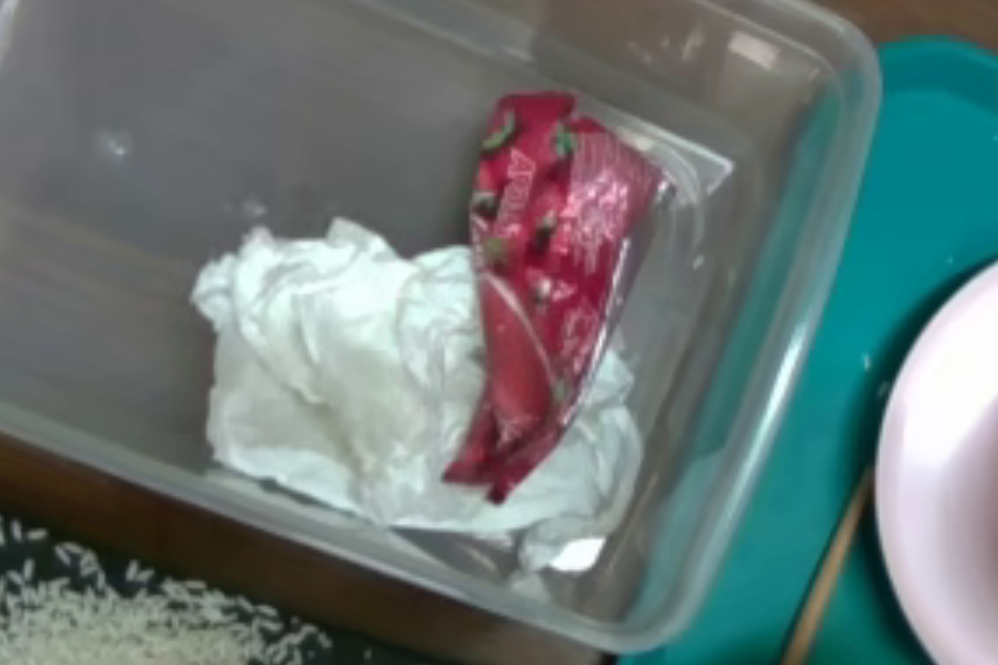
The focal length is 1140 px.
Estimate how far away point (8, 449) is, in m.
0.371
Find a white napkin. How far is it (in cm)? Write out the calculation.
Location: (344, 397)
Opposite edges: (374, 519), (454, 251)
Size in the image = √((454 - 374)² + (519 - 251)²) = 280 px
Actual size ≈ 8.8 cm
Depth = focal length · actual size / size in the image = 1140 · 8.8 / 280 = 35.8 cm
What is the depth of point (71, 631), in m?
0.366
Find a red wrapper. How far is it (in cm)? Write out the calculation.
Location: (562, 180)
Opposite edges: (460, 480), (587, 120)
Size in the image = √((587 - 460)² + (480 - 120)²) = 382 px
Actual size ≈ 12.1 cm
Depth = focal length · actual size / size in the image = 1140 · 12.1 / 382 = 36.1 cm
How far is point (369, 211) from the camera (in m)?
0.386
